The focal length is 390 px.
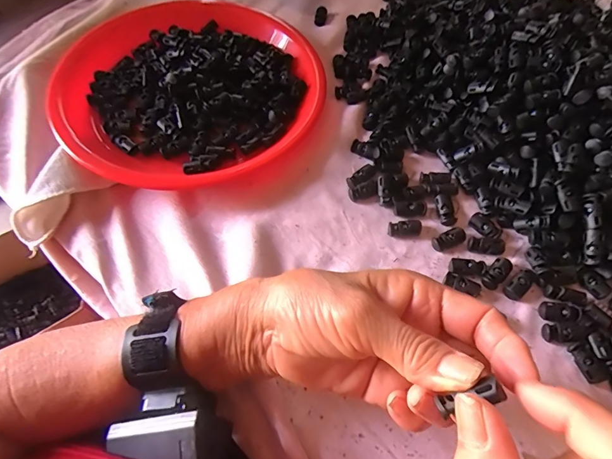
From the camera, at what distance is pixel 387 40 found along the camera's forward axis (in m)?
0.439

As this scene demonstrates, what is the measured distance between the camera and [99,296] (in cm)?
34.6

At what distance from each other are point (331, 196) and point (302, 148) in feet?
0.180

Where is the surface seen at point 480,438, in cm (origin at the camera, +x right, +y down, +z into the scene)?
(6.4, 7.7, 14.3)

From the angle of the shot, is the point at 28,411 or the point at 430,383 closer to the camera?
the point at 430,383

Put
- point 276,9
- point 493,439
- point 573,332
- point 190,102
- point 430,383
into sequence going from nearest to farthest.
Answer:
1. point 493,439
2. point 430,383
3. point 573,332
4. point 190,102
5. point 276,9

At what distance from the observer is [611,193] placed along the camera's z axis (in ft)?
0.958

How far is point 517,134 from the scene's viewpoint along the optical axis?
33.3cm

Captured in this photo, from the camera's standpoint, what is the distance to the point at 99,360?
0.788 feet

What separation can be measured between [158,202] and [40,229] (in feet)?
0.332

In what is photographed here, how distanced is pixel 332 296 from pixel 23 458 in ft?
0.727

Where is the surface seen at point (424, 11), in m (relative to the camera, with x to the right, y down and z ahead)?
(0.132, -0.243, 0.435)

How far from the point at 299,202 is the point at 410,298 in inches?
6.82

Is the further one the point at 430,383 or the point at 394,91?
the point at 394,91

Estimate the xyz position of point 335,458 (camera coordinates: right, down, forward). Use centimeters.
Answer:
(1.9, 14.7, 25.2)

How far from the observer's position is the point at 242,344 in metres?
0.225

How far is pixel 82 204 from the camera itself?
355mm

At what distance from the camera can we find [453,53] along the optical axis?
1.232 ft

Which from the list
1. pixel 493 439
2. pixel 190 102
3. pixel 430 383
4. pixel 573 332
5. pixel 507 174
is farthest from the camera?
pixel 190 102

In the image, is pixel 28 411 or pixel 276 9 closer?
pixel 28 411

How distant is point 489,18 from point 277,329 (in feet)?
1.216

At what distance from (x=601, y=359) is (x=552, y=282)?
5.9 centimetres

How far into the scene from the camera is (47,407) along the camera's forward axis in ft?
0.799
